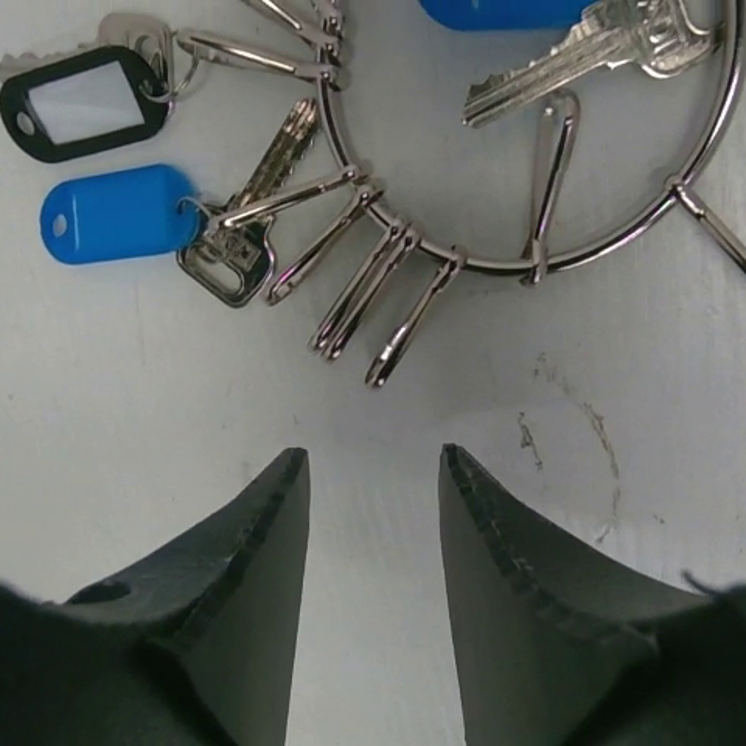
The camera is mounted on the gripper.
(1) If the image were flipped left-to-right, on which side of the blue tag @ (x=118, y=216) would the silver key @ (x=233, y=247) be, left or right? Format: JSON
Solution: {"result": "left"}
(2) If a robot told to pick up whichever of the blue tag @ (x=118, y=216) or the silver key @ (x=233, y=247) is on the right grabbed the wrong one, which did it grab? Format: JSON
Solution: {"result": "the blue tag"}
